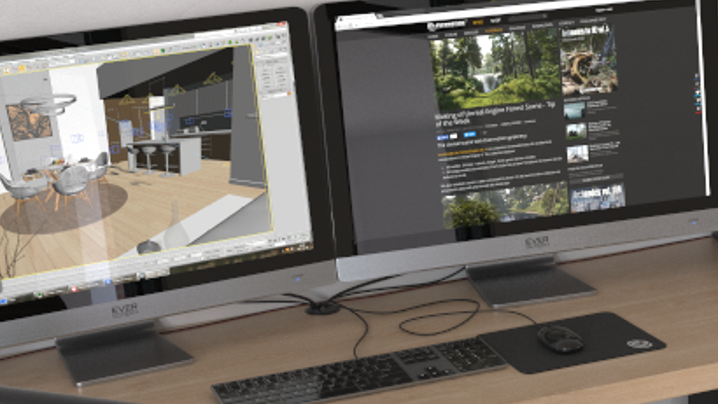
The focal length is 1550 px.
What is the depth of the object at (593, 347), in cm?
246.3
